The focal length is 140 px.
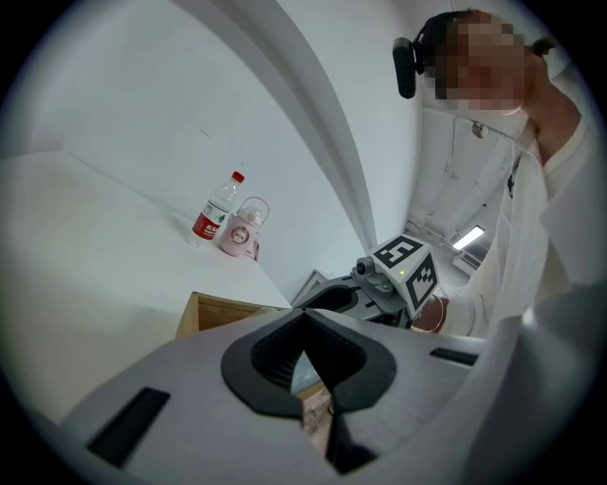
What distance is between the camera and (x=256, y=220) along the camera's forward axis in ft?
1.430

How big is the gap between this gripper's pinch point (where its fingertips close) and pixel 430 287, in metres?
0.145

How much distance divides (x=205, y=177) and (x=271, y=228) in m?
0.411

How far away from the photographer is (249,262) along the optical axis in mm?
497

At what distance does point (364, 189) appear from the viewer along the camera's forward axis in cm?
96.7

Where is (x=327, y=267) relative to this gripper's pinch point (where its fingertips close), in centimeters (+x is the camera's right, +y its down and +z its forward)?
(26.1, 24.0, 145.6)

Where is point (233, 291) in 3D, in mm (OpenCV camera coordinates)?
(-157, 113, 295)

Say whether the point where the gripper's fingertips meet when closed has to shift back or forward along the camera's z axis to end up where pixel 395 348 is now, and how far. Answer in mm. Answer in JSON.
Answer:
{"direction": "back", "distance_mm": 63}

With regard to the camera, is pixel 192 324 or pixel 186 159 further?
pixel 186 159

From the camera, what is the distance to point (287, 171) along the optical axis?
646 millimetres

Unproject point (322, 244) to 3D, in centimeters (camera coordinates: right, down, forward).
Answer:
(16.8, 3.0, 123.0)

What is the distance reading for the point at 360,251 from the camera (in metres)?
2.169

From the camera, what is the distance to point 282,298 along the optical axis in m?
0.416

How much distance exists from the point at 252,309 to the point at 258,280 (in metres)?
0.273

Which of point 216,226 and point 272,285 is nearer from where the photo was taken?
point 216,226

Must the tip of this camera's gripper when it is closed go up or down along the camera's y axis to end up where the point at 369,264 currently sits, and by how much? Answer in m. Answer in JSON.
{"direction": "up", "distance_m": 0.022}

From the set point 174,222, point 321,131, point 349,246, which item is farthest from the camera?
point 349,246

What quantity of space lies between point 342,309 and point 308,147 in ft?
2.411

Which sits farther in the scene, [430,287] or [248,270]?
[248,270]

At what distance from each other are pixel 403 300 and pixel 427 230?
15.667ft

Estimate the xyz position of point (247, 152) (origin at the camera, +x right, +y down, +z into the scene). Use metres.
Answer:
(-0.217, -0.345, 0.478)

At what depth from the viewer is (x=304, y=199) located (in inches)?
32.18

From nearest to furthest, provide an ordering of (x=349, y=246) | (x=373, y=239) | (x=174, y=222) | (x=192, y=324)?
(x=192, y=324)
(x=174, y=222)
(x=349, y=246)
(x=373, y=239)

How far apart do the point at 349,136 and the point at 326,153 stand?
0.175m

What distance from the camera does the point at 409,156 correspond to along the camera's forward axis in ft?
4.384

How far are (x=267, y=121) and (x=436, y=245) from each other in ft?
17.725

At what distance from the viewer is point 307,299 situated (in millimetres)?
194
